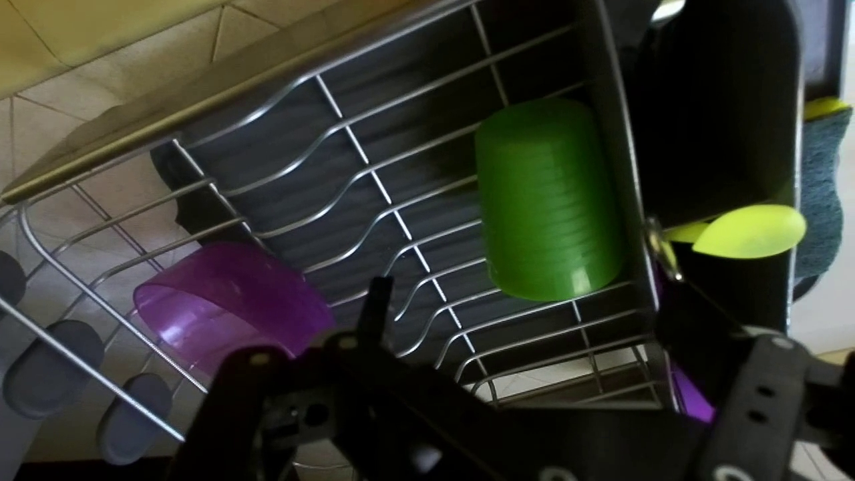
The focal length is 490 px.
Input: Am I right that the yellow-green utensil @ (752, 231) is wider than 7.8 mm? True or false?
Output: True
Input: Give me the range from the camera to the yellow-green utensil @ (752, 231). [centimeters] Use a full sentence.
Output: Measured from the camera, the yellow-green utensil @ (752, 231) is 18.1 cm away.
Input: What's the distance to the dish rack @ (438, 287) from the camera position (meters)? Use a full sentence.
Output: Along the camera's viewing axis, the dish rack @ (438, 287) is 0.347 m out.
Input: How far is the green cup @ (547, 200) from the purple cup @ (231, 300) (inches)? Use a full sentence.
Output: The segment joining the green cup @ (547, 200) and the purple cup @ (231, 300) has a length of 6.5 in.
